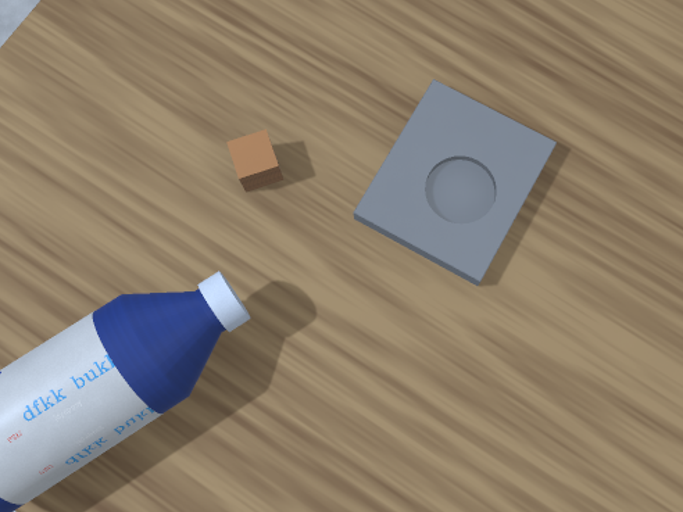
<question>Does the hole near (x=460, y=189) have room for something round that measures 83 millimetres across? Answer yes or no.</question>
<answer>No.</answer>
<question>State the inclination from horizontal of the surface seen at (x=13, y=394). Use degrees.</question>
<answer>17</answer>
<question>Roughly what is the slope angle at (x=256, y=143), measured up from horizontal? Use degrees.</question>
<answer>0</answer>
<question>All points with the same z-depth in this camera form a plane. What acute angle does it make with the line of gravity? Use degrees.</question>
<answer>76</answer>
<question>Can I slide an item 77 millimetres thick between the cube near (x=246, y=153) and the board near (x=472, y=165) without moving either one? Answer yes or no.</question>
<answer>No.</answer>
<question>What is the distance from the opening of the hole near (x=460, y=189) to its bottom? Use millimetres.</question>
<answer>6</answer>
